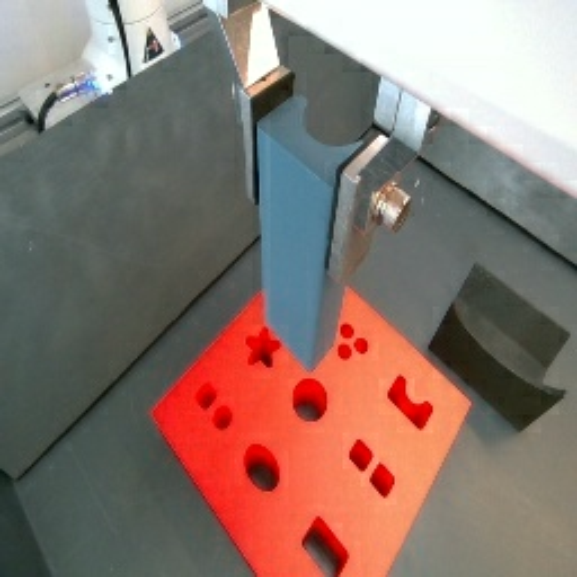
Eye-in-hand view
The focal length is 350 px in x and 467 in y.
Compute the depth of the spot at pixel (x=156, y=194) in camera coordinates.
Estimated at 16.4 in.
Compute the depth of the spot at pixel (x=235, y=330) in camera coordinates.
Estimated at 15.2 in.
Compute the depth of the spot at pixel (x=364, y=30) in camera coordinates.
Estimated at 3.1 in.
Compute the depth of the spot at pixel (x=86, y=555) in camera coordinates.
Estimated at 13.0 in.
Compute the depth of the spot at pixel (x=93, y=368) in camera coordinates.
Estimated at 15.0 in.
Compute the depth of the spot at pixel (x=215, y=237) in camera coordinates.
Estimated at 18.4 in.
